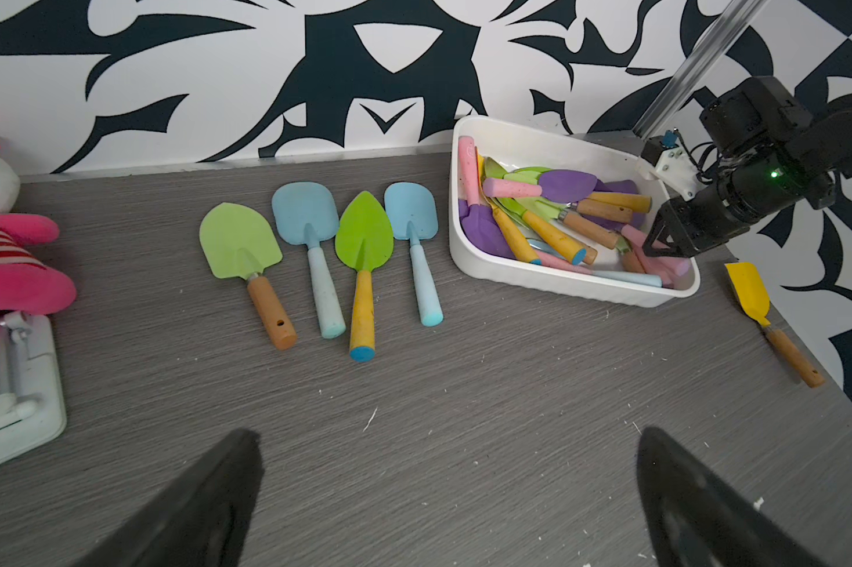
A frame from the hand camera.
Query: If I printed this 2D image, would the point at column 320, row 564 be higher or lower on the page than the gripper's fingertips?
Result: Lower
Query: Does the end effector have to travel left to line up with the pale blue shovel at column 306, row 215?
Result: Yep
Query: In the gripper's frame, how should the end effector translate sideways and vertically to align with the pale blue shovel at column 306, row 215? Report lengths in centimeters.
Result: 16.5 cm left, 11.3 cm down
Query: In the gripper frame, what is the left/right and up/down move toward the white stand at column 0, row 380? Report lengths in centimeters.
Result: 34.8 cm left, 14.9 cm down
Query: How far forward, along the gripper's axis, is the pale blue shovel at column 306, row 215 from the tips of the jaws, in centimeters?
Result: Roughly 38.0 cm
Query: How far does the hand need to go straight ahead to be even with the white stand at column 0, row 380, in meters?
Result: Roughly 0.163 m
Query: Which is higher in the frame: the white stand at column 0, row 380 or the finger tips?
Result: The white stand at column 0, row 380
